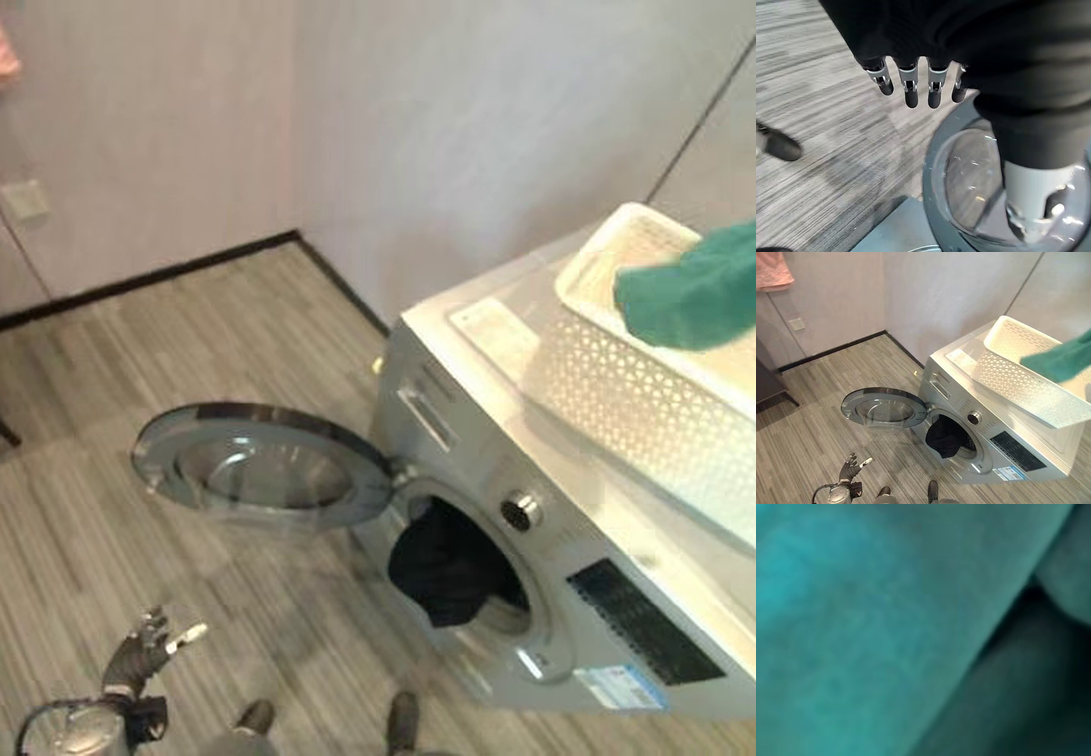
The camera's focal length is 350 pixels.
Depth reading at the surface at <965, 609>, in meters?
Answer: 0.071 meters
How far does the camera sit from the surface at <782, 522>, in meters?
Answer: 0.065 meters
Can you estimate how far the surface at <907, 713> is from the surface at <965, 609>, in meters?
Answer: 0.023 meters
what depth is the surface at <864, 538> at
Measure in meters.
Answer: 0.066 meters
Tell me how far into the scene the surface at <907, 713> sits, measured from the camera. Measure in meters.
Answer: 0.067 meters
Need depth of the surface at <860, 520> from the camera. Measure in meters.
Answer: 0.066 meters
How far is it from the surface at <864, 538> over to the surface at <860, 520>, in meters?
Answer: 0.004 meters
